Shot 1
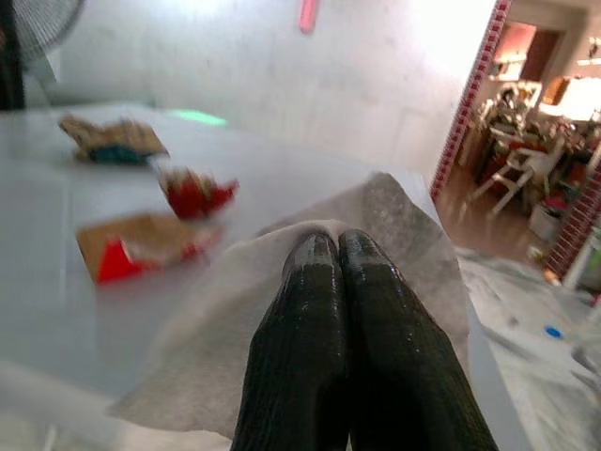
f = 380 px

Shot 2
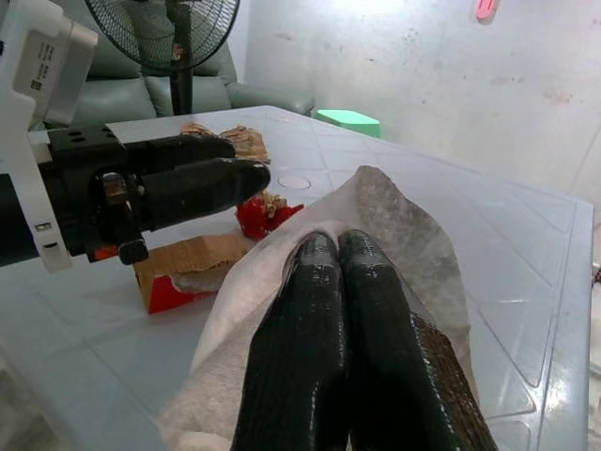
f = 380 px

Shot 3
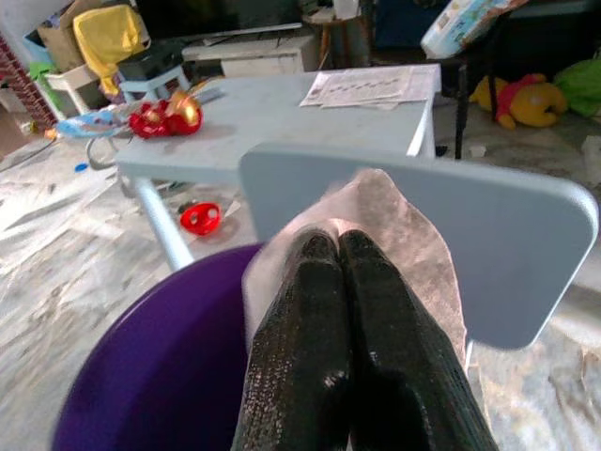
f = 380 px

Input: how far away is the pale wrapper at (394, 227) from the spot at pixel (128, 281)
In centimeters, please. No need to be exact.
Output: 135 cm
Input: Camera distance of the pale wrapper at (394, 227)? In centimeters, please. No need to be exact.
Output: 11 cm
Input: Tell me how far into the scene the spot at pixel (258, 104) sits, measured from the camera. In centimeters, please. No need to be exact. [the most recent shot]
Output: 101 cm
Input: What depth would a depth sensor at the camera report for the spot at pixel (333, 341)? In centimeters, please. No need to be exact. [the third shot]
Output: 6 cm
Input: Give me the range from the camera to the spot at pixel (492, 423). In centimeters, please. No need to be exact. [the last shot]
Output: 76 cm
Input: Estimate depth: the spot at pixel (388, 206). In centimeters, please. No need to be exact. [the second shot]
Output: 11 cm
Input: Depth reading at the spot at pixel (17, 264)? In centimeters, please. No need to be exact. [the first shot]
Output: 29 cm
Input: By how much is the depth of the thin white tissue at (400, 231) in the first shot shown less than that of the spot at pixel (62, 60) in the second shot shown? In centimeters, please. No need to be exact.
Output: 4 cm
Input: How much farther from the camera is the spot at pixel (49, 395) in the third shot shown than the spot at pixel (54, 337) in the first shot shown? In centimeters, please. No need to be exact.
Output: 79 cm
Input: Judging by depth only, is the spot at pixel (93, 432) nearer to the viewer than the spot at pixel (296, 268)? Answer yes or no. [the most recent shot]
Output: No
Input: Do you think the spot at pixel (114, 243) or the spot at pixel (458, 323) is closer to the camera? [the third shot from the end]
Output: The spot at pixel (458, 323)
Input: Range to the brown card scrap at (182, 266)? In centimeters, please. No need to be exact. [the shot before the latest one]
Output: 30 cm
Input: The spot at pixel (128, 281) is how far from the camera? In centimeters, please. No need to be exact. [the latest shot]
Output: 129 cm
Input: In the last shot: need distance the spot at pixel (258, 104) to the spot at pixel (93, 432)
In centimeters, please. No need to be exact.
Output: 86 cm
